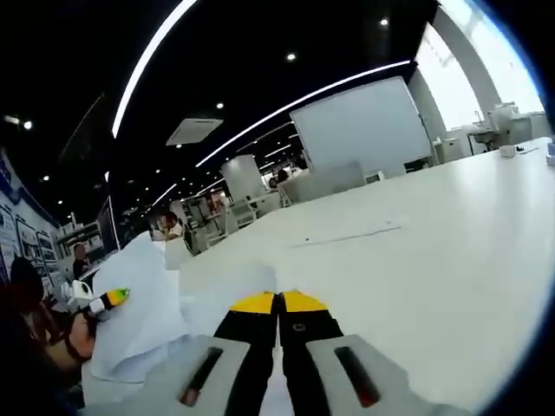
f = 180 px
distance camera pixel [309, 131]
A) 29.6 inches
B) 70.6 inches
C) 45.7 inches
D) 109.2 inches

C

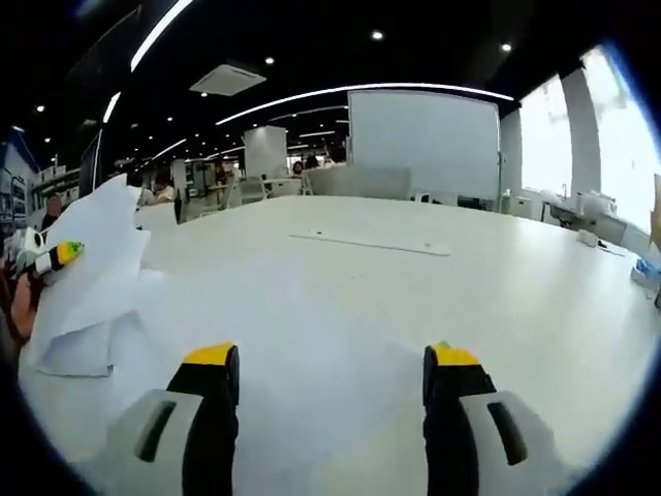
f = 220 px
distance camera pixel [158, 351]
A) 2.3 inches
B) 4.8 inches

B

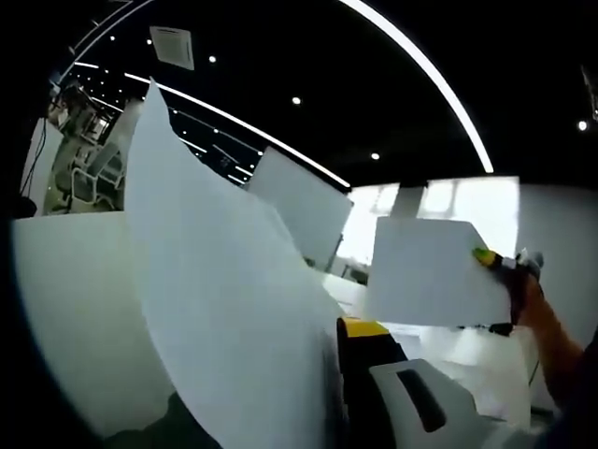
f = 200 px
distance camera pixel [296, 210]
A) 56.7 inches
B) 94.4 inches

A

